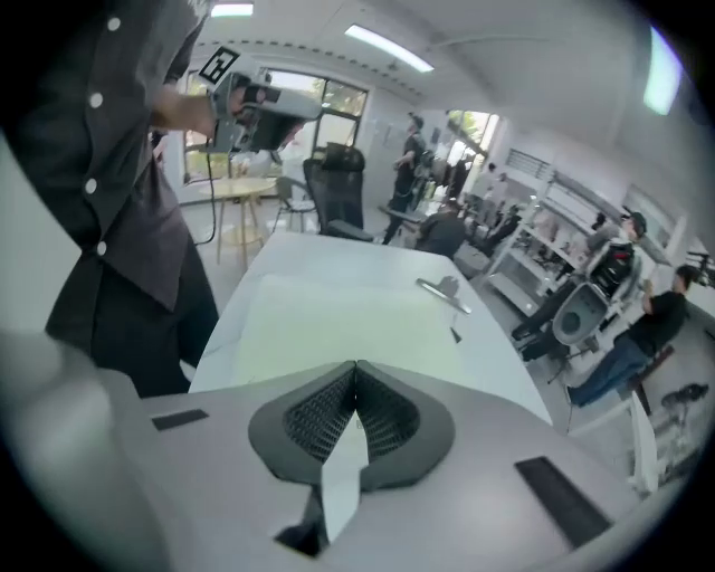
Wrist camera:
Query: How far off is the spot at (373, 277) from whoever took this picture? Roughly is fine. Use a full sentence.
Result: Relative to the camera, the spot at (373, 277) sits at a depth of 45 centimetres.
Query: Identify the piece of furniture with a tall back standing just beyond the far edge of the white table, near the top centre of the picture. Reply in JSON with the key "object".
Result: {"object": "black office chair"}
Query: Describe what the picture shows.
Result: A fisheye view over a gripper's dark jaws shows a white table with a pale sheet on it, a person in a dark buttoned shirt holding a device on the left, and several other people in a bright, busy workspace.
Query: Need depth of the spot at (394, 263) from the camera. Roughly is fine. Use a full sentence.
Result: From the viewpoint of this photo, the spot at (394, 263) is 53 centimetres away.
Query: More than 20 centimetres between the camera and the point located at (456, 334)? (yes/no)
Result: Yes.
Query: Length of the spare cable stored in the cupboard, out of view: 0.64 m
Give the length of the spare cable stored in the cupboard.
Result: The spare cable is 0.64 m long.
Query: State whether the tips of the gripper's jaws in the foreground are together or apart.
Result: The tips of the gripper's jaws are together.
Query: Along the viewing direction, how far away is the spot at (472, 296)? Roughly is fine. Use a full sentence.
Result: The spot at (472, 296) appears at a camera distance of 49 centimetres.
